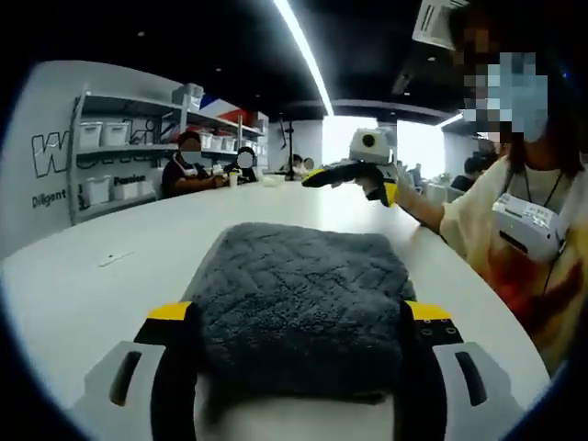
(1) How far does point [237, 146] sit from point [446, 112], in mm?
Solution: 5639
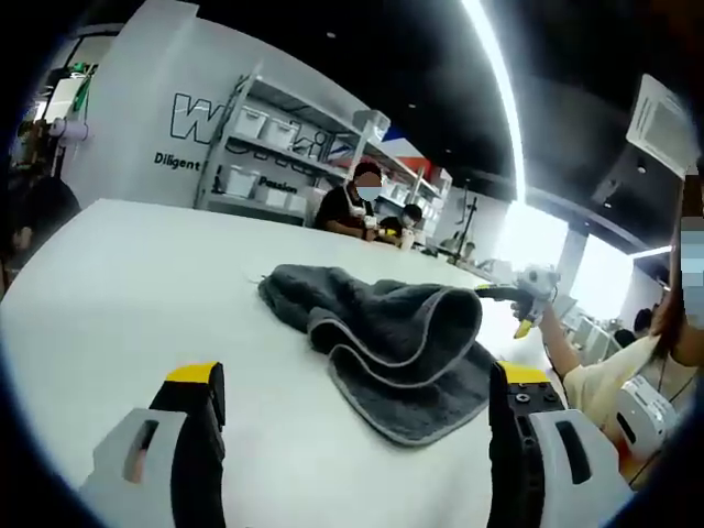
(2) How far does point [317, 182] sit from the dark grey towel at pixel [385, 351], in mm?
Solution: 3114
